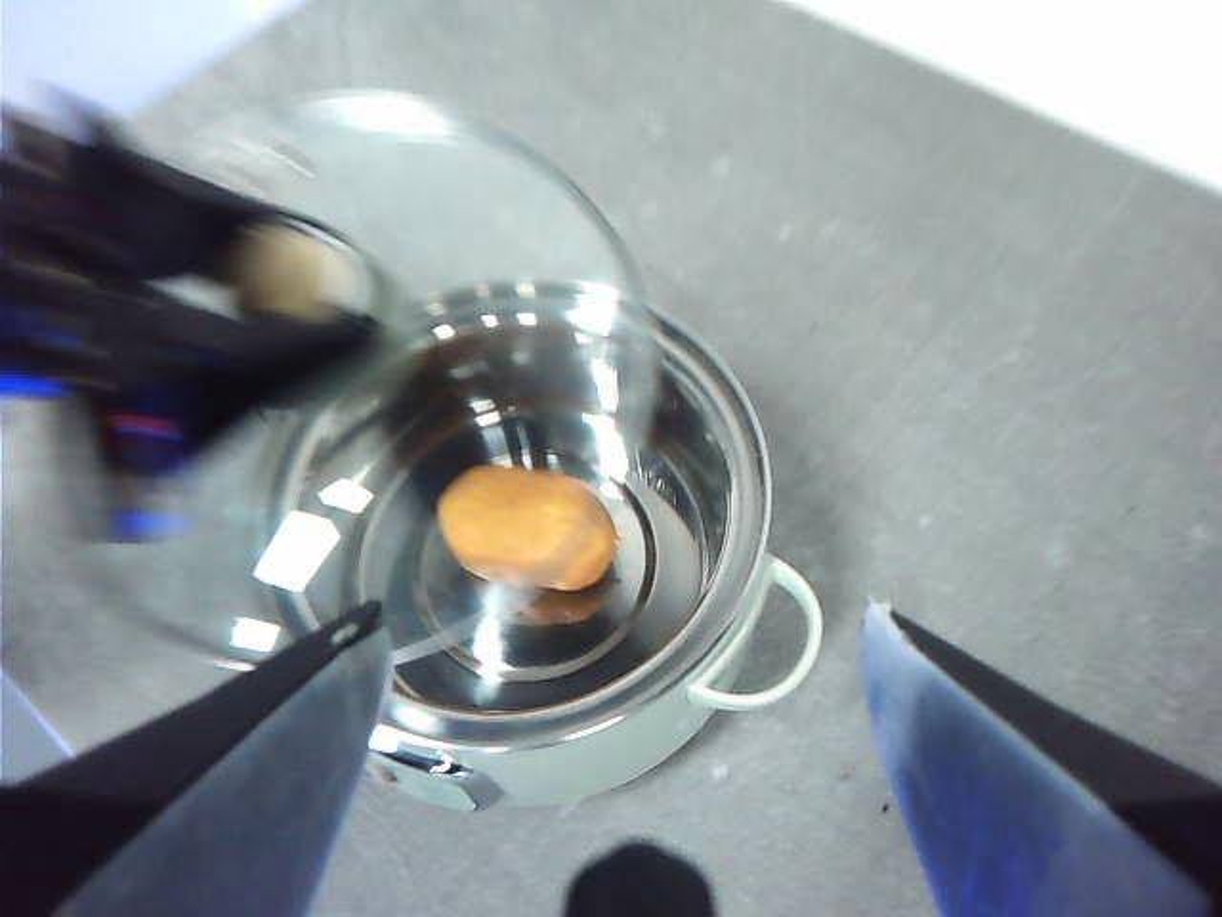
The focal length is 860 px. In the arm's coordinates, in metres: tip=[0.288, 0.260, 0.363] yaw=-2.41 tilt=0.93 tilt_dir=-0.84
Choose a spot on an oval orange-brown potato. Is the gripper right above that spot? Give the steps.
Oval orange-brown potato: pixel (529, 530)
Where the gripper would land: (615, 881)
Gap right in the image ≈ -0.044 m
Gap up in the image ≈ 0.139 m
Image right, in the arm's axes = (cos(yaw), sin(yaw)) = (cos(-2.41), sin(-2.41)) = (-0.744, -0.668)
Image up, in the arm's axes = (-sin(yaw), cos(yaw)) = (0.668, -0.744)
Move = gap right × image right + gap up × image up = -0.044 × (-0.744, -0.668) + 0.139 × (0.668, -0.744) = (0.126, -0.074) m
Goal = tip + move = (0.288, 0.260) + (0.126, -0.074) = (0.414, 0.186) m
Distance to move = √(0.126² + (-0.074)²) = 0.146 m
Lined up (within 0.02 m)? 0.146 ≥ 0.02, so no
